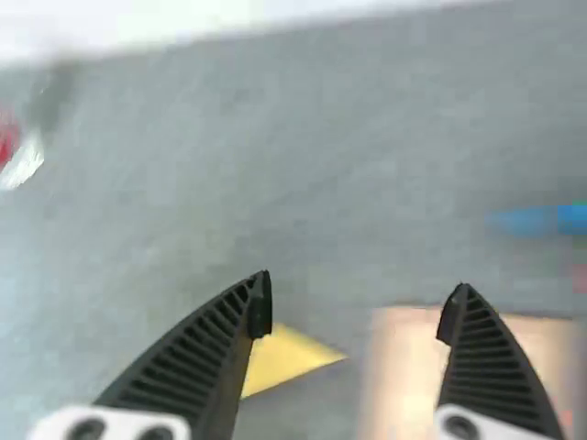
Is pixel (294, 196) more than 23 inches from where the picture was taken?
no
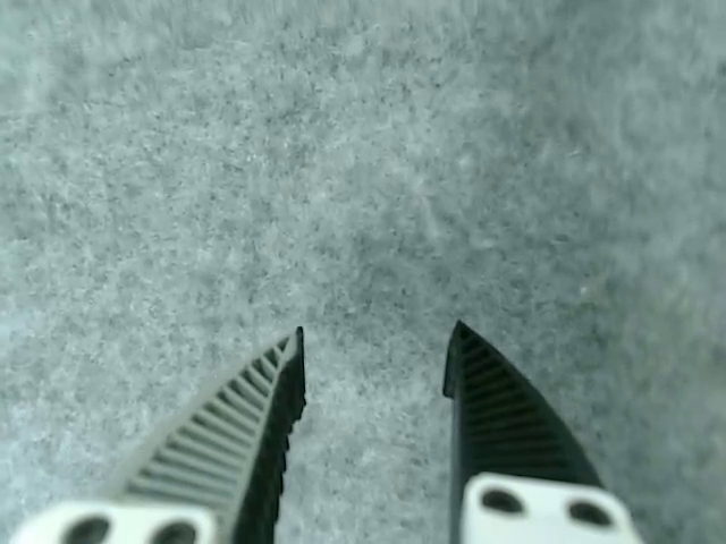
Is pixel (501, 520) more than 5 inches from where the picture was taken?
no
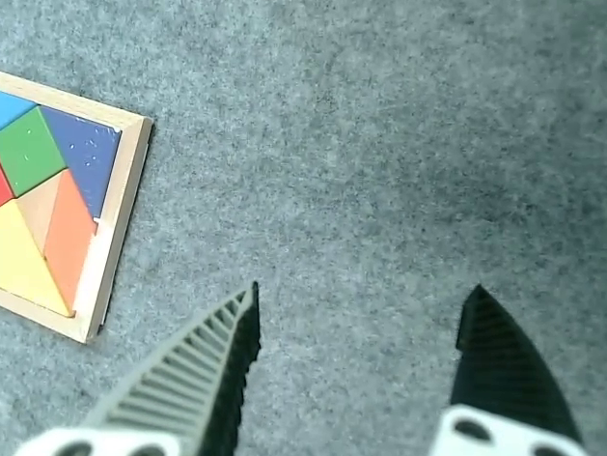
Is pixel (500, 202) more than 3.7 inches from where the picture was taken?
yes
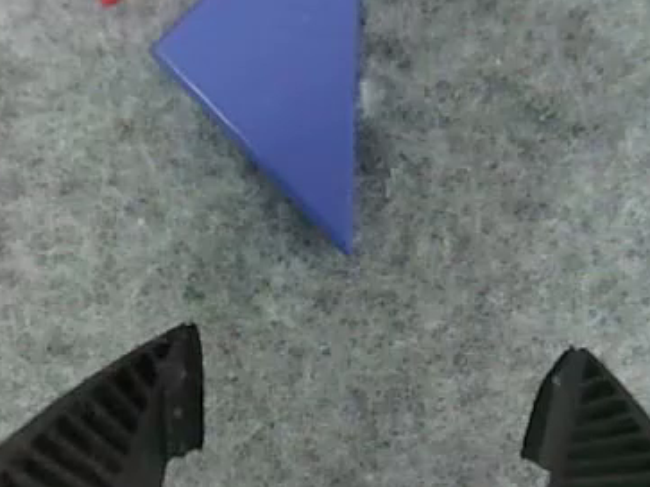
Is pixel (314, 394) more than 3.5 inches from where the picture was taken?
yes
